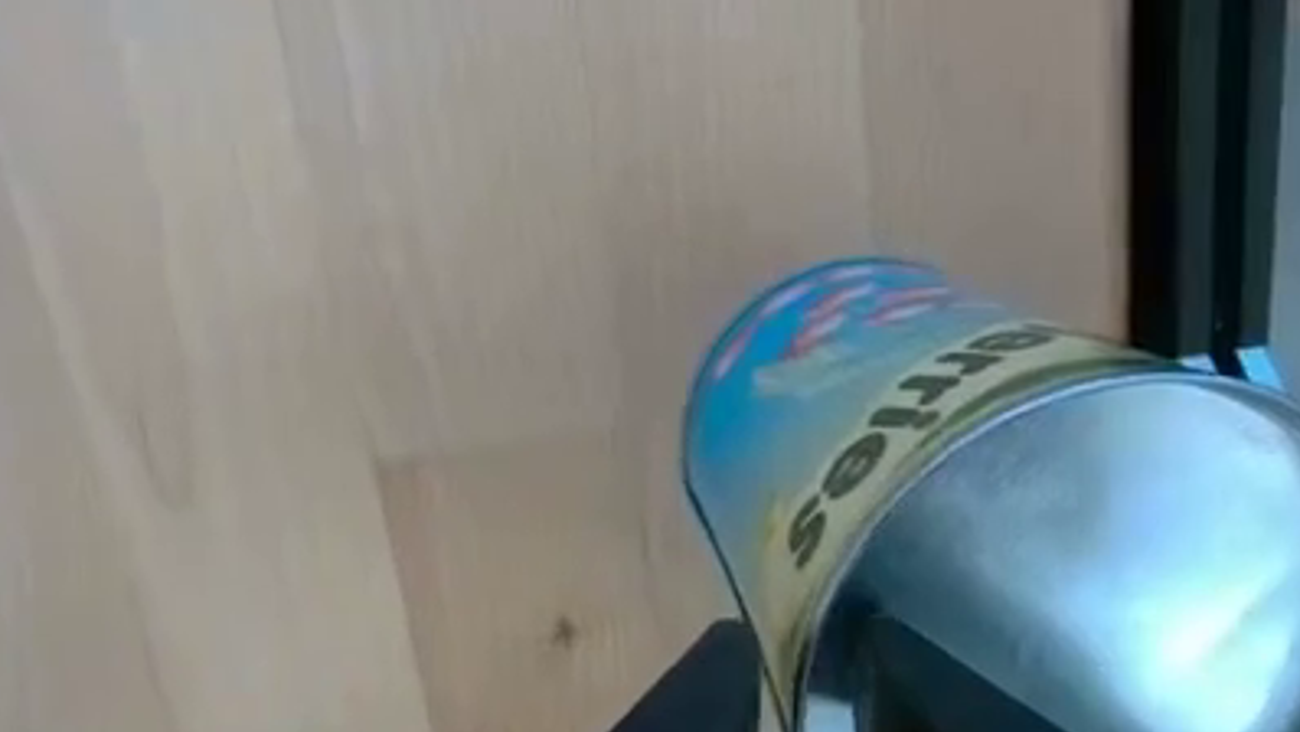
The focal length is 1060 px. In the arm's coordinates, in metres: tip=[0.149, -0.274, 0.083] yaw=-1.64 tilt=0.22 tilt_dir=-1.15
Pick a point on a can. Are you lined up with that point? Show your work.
Can: pixel (1046, 589)
Where the gripper would land: (792, 666)
Offset right in the image ≈ 0.029 m
Offset up in the image ≈ 0.006 m
Image right, in the arm's axes = (cos(yaw), sin(yaw)) = (cos(-1.64), sin(-1.64)) = (-0.069, -0.998)
Image up, in the arm's axes = (-sin(yaw), cos(yaw)) = (0.998, -0.069)
Move = offset right × image right + offset up × image up = 0.029 × (-0.069, -0.998) + 0.006 × (0.998, -0.069) = (0.004, -0.029) m
Goal = tip + move = (0.149, -0.274) + (0.004, -0.029) = (0.153, -0.303) m
Length of the move = √(0.004² + (-0.029)²) = 0.029 m
Lined up (within 0.02 m)? 0.029 ≥ 0.02, so no
